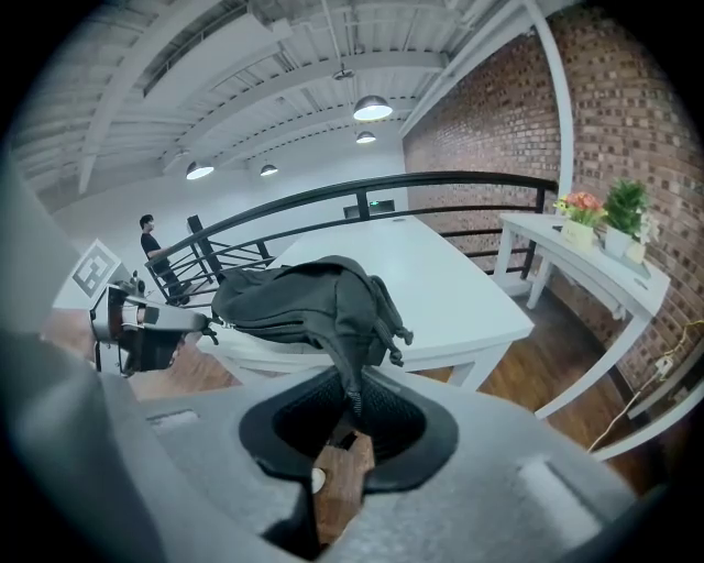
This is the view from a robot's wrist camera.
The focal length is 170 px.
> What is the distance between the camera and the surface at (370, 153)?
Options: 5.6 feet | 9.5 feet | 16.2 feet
16.2 feet
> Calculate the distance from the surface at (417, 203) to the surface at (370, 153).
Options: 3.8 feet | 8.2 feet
8.2 feet
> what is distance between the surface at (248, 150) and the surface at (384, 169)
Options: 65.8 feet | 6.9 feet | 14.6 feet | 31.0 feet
14.6 feet
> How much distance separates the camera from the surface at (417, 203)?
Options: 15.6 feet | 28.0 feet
15.6 feet
